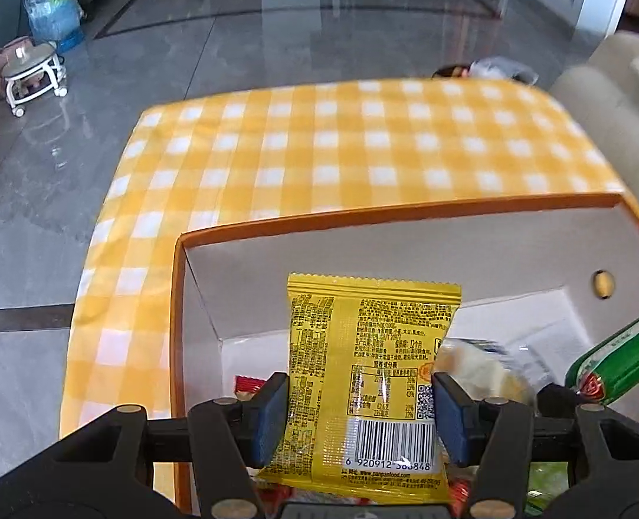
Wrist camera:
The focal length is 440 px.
Question: Pixel (536, 62) and the yellow snack packet at (369, 357): which of them is farther from the lens?
(A) the yellow snack packet at (369, 357)
(B) pixel (536, 62)
Answer: B

Question: How far is it from the yellow snack packet at (369, 357) over to the yellow checked cloth at (363, 144)?
(A) 20.6 centimeters
(B) 35.0 centimeters
(C) 101.3 centimeters
(D) 59.5 centimeters
Answer: B

Question: Quick sanity check: the yellow checked cloth at (363, 144) more than 70 centimeters out from the camera?
(A) Yes
(B) No
Answer: B

Question: closer to camera: pixel (545, 17) or the green sausage at (635, 351)?
(A) the green sausage at (635, 351)
(B) pixel (545, 17)
Answer: A

